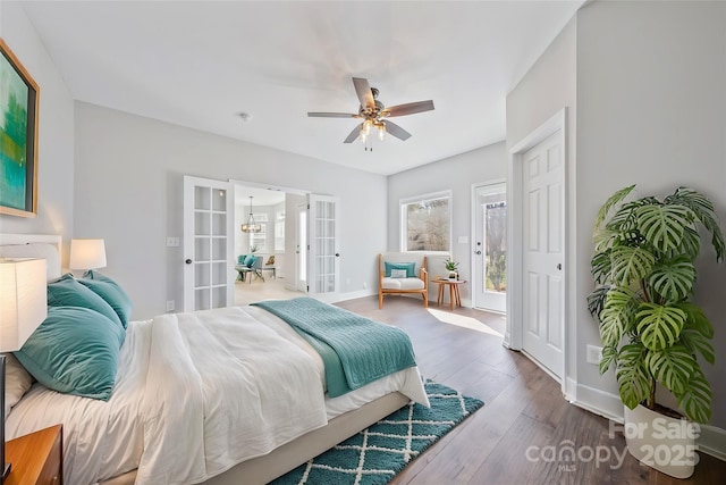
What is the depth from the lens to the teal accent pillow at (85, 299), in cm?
148.9
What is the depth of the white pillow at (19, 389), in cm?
108.7
